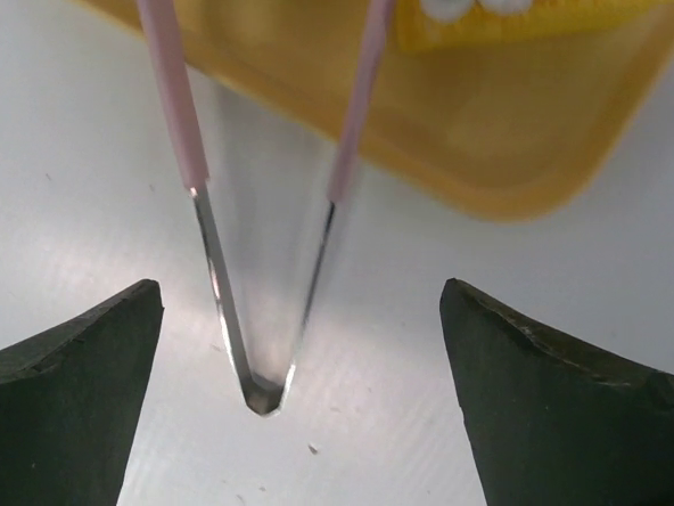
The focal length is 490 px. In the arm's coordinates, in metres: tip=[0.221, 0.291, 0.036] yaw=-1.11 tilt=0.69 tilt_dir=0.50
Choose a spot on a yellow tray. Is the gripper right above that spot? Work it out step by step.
Yellow tray: pixel (499, 119)
Spot straight below the gripper: (304, 262)
Error right in the picture ≈ 0.066 m
Error up in the picture ≈ 0.051 m
Picture right, in the arm's axes = (cos(yaw), sin(yaw)) = (cos(-1.11), sin(-1.11)) = (0.445, -0.896)
Picture up, in the arm's axes = (-sin(yaw), cos(yaw)) = (0.896, 0.445)
Move = error right * picture right + error up * picture up = 0.066 * (0.445, -0.896) + 0.051 * (0.896, 0.445) = (0.075, -0.036) m
Target = tip + move = (0.221, 0.291) + (0.075, -0.036) = (0.296, 0.255) m
Distance to move = sqrt(0.075^2 + (-0.036)^2) = 0.083 m
Lined up (within 0.02 m)? 0.083 >= 0.02, so no
